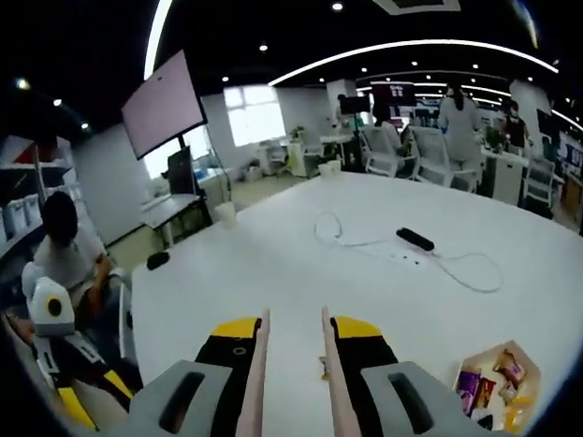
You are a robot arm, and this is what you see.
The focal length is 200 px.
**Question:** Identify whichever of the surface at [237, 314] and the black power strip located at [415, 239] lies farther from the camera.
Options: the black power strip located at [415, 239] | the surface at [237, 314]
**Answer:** the black power strip located at [415, 239]

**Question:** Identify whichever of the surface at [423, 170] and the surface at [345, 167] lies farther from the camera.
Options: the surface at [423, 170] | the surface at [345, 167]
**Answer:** the surface at [345, 167]

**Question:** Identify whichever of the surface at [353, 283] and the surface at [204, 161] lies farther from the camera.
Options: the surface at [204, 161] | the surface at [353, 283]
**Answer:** the surface at [204, 161]

